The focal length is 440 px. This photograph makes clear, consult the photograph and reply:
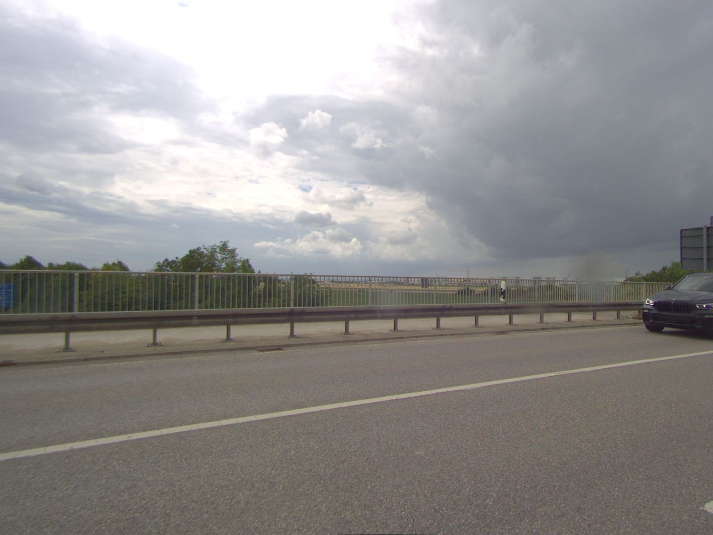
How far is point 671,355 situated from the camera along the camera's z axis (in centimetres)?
786

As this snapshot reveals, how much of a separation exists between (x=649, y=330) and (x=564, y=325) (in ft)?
7.03

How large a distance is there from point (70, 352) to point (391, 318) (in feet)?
21.4

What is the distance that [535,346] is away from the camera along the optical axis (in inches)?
342

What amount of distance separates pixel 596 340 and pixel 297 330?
6.75 m

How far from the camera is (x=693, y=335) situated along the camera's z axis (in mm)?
10529

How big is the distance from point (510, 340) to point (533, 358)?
198cm

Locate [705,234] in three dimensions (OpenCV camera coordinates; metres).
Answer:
(23.34, -2.14, 27.76)

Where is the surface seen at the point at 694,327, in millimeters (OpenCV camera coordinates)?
(10189, 1730, 12534)

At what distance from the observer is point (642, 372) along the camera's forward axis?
6.46 m

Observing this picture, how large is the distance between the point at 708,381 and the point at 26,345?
10.8 metres

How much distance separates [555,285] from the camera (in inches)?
691

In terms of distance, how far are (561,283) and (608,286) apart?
334cm

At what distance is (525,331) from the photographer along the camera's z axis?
10819 millimetres

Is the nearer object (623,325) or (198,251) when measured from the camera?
(623,325)

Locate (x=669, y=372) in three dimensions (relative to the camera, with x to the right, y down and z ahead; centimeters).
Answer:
(487, 157, 648)

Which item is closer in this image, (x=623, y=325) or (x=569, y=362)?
(x=569, y=362)

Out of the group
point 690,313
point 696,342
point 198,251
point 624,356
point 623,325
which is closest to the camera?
point 624,356

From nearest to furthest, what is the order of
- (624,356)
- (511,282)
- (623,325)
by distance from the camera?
(624,356) < (623,325) < (511,282)

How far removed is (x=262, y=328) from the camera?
10379mm

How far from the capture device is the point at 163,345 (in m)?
8.04

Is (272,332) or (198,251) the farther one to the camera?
(198,251)

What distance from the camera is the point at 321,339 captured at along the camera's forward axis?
29.8ft
